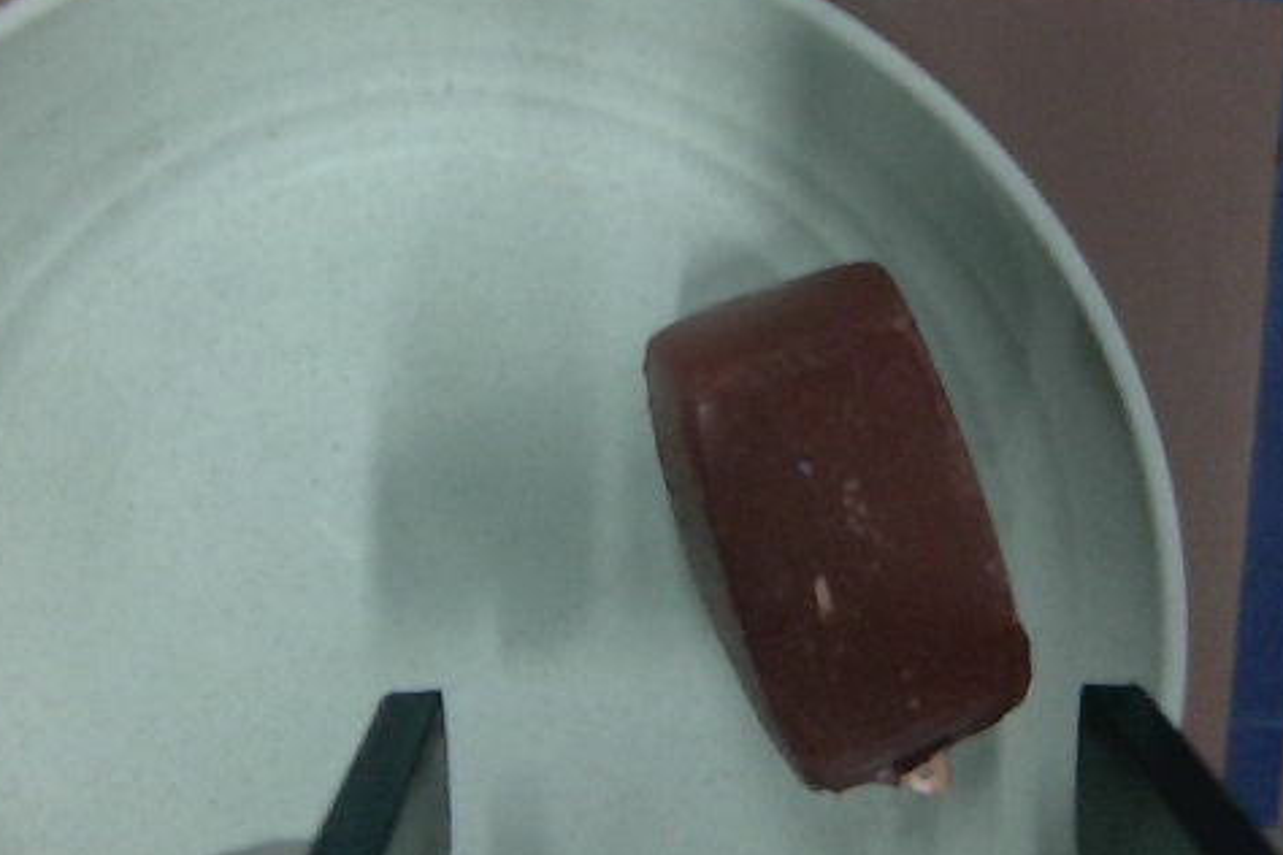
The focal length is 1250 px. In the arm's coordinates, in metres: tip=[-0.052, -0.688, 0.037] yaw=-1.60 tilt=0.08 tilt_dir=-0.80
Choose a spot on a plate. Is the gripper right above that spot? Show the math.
Plate: pixel (228, 298)
Where the gripper would land: (756, 737)
Offset right in the picture ≈ -0.073 m
Offset up in the picture ≈ 0.056 m
Picture right, in the arm's axes = (cos(yaw), sin(yaw)) = (cos(-1.60), sin(-1.60)) = (-0.029, -1.000)
Picture up, in the arm's axes = (-sin(yaw), cos(yaw)) = (1.000, -0.029)
Move = offset right · picture right + offset up · picture up = -0.073 · (-0.029, -1.000) + 0.056 · (1.000, -0.029) = (0.058, 0.071) m
New position = tip + move = (-0.052, -0.688) + (0.058, 0.071) = (0.006, -0.617) m
Distance to move = √(0.058² + 0.071²) = 0.092 m
Lined up (within 0.02 m)? 0.092 ≥ 0.02, so no
